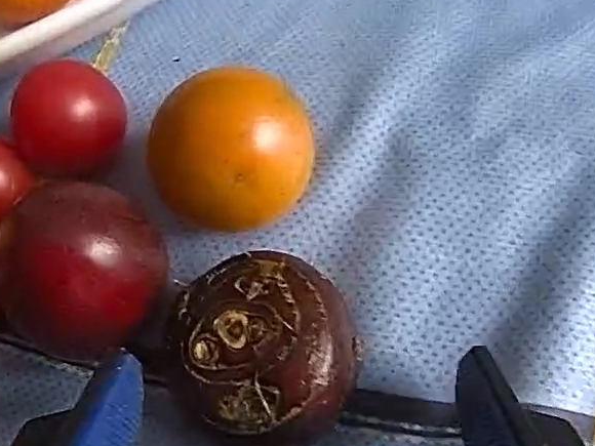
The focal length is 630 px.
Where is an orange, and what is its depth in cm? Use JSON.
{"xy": [232, 140], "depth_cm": 12.9}
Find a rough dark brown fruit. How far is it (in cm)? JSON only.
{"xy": [260, 334], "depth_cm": 11.9}
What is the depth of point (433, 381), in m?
0.131
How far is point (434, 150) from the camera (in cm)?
15.7
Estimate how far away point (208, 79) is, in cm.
13.5
